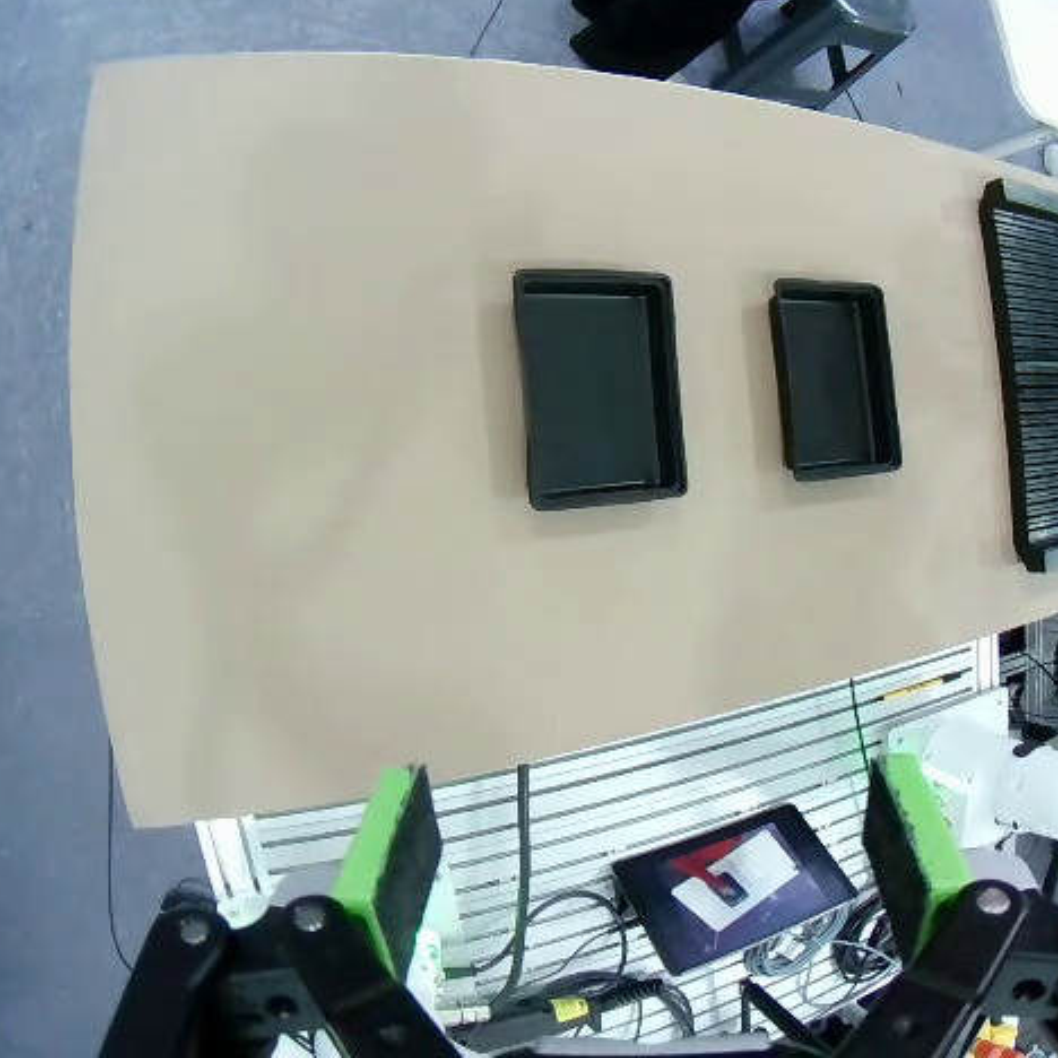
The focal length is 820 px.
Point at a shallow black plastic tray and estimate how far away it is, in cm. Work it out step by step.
Pixel: (828, 324)
Edges: (823, 284), (845, 475)
Size in the image = √((845 − 823)² + (475 − 284)²) = 192 px
Actual size ≈ 18.8 cm
Depth = focal length × actual size ÷ size in the image = 820 × 18.8 ÷ 192 = 80.3 cm
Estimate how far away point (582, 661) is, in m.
0.670
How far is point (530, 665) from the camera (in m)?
0.649
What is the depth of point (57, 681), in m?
1.150
